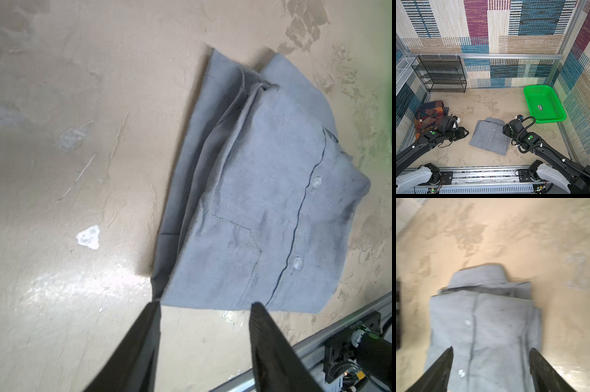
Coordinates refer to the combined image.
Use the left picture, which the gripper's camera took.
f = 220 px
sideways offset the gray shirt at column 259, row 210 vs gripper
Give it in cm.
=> From here, 5.7 centimeters to the right.
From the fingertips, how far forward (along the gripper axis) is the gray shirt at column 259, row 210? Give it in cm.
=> 12.4 centimeters from the fingertips.
